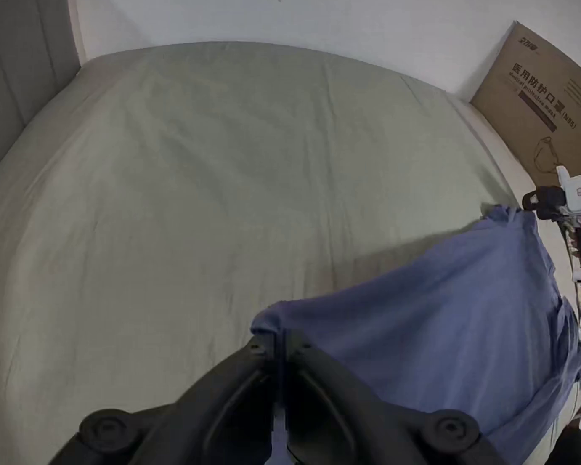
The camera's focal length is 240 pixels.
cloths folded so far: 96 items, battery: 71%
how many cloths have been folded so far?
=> 96 items
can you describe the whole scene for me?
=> a dark gripper at the bottom is at the edge of a bluish-purple cloth lying on a pale, greenish-grey covered surface that looks like a bed. another dark gripper is partly in view at the right, by the far end of the cloth. there's a brown cardboard box with chinese writing in the top right corner, and a grey padded panel at the top left.
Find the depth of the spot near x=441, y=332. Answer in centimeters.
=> approximately 21.6 cm
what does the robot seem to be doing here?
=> it seems to be handling a piece of fabric on a bed-like surface, maybe to fold or spread it.
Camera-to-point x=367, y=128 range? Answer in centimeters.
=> approximately 37.3 cm
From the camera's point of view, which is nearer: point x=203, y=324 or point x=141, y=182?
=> point x=203, y=324
